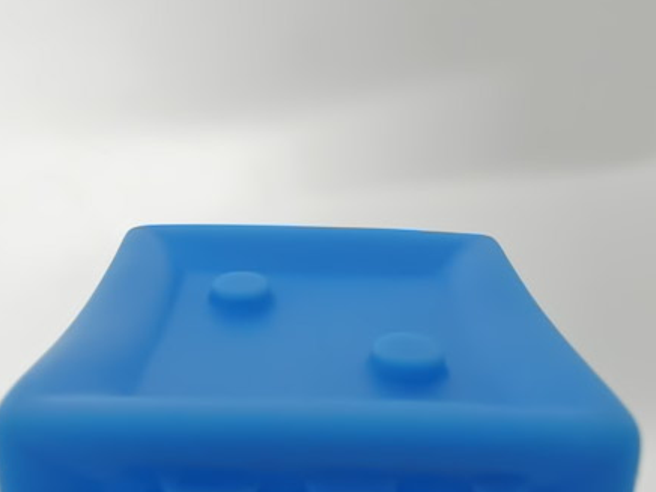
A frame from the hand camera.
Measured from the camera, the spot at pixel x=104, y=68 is 9.4 inches away.
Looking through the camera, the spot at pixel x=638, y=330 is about 10.4 inches away.
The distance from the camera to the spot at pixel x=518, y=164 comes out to 9.7 inches.
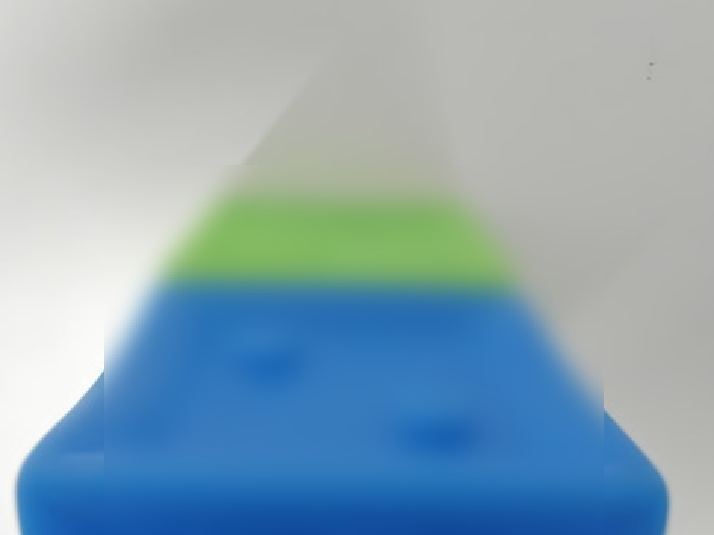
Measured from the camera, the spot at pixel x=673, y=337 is 6.7 inches away.
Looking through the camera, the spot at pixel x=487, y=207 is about 6.4 inches away.
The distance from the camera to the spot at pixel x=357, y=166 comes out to 6.3 inches.
